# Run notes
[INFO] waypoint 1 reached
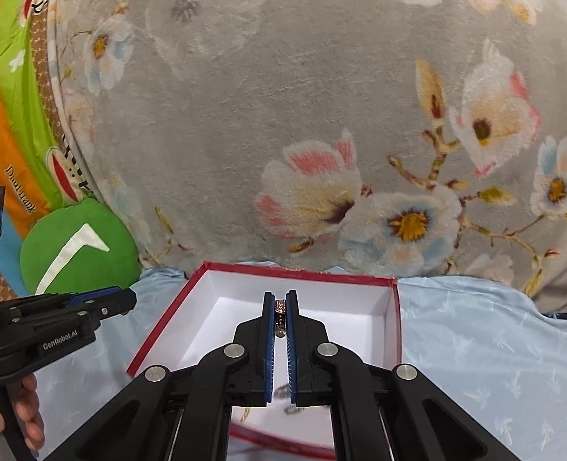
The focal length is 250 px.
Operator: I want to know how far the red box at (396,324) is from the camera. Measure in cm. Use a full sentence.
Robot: The depth of the red box at (396,324) is 29.4 centimeters.
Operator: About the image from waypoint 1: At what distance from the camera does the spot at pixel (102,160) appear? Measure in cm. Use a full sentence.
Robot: The distance between the lens and the spot at pixel (102,160) is 45.6 centimeters.
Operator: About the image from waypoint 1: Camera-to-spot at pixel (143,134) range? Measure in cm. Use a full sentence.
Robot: From the look of it, the spot at pixel (143,134) is 38.9 centimeters from the camera.
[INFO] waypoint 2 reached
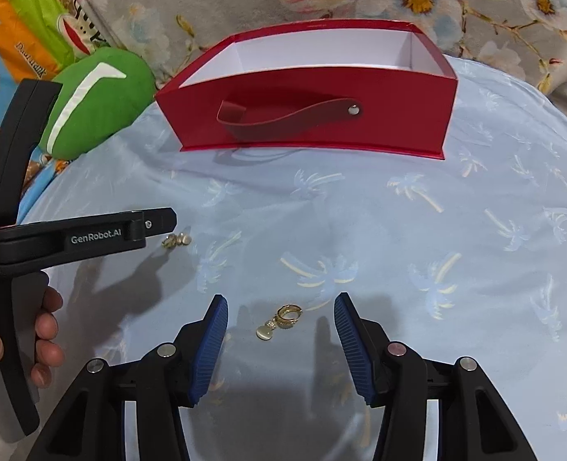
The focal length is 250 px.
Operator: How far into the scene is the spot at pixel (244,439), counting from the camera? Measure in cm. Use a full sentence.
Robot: The spot at pixel (244,439) has a depth from the camera of 10.2 centimeters.
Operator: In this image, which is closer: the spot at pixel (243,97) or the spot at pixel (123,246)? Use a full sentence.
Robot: Looking at the spot at pixel (243,97) and the spot at pixel (123,246), what sits nearer the lens is the spot at pixel (123,246).
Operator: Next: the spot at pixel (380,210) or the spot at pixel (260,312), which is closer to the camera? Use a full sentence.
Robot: Comparing the spot at pixel (380,210) with the spot at pixel (260,312), the nearer to the camera is the spot at pixel (260,312).
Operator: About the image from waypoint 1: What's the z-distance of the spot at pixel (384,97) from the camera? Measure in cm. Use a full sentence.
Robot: The camera sees the spot at pixel (384,97) at a depth of 27.6 centimeters.
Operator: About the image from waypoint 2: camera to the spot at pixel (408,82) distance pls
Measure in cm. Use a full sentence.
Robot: The spot at pixel (408,82) appears at a camera distance of 17.0 centimeters.
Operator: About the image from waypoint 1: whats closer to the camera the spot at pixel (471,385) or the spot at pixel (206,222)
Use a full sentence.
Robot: Of the spot at pixel (471,385) and the spot at pixel (206,222), the shallower in depth is the spot at pixel (471,385).
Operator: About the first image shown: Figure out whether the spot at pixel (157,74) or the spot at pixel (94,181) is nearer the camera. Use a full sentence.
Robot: Measured from the camera, the closer of the spot at pixel (94,181) and the spot at pixel (157,74) is the spot at pixel (157,74).
